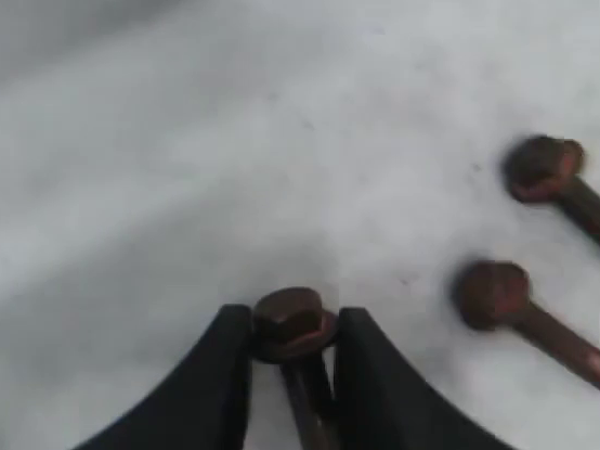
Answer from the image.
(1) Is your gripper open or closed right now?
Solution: Closed around a bolt
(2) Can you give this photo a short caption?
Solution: Rusty-brown bolts on a pale surface
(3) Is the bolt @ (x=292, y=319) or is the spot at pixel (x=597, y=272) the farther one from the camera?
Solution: the spot at pixel (x=597, y=272)
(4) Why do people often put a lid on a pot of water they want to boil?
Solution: A lid traps heat and steam, so the water boils sooner.
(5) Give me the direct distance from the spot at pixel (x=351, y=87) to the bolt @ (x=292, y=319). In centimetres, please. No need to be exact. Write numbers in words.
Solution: six centimetres
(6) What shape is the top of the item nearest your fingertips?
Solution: It has a six-sided head with a round flange beneath it.
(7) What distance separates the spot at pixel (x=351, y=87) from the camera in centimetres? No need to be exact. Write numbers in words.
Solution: thirteen centimetres
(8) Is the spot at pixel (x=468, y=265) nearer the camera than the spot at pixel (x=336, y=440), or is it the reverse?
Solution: the spot at pixel (x=336, y=440)
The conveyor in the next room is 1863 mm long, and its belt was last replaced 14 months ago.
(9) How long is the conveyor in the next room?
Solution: 1863 mm
